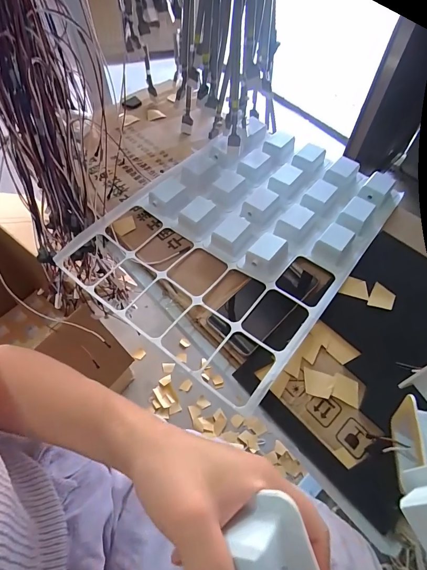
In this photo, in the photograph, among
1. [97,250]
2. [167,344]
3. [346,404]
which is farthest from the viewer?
[167,344]

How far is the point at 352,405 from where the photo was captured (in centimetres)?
37.7

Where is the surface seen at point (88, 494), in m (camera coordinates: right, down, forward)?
(-0.121, 0.203, 0.305)

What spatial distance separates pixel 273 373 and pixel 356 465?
129mm

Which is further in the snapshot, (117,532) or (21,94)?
(21,94)

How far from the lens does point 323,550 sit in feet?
0.58

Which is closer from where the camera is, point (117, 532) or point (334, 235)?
point (117, 532)

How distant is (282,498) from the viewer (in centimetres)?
17.0

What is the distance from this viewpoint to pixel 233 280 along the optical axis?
47.3 cm

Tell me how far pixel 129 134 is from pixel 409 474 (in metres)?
0.69

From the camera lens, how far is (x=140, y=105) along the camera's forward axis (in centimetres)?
70.8

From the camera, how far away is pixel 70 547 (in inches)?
10.48

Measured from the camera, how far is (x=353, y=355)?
0.41 meters

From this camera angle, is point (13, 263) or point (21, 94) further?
point (13, 263)

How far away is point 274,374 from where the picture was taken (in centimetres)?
37.4

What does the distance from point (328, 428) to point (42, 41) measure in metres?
0.55

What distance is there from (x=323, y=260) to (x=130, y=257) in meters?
0.29

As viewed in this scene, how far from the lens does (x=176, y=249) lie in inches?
19.60

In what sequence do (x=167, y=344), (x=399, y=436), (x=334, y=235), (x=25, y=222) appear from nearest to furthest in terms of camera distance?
(x=399, y=436) → (x=334, y=235) → (x=25, y=222) → (x=167, y=344)

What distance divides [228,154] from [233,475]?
20.76 inches

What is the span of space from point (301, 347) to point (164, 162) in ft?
1.40

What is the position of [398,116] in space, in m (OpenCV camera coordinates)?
(0.569, -0.516, 0.962)

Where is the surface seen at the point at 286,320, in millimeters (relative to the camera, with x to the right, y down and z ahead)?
(98, 48, 423)
